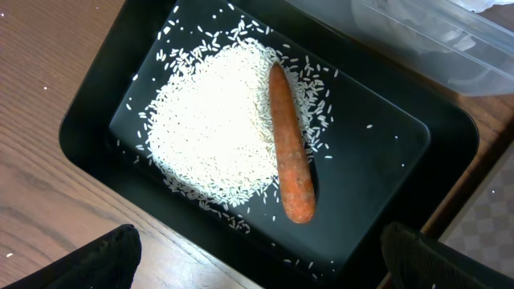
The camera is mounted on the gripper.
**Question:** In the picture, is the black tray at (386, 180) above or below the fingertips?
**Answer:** In the picture, the black tray at (386, 180) is above the fingertips.

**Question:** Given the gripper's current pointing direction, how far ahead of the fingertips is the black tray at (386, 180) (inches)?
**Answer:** 4.5 inches from the fingertips.

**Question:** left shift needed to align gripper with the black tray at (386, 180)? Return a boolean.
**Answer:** false

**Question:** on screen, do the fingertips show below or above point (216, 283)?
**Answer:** The fingertips appear above point (216, 283) in the image.

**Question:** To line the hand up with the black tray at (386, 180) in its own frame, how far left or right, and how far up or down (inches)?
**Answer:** Move 4.3 inches right and 2.1 inches down.

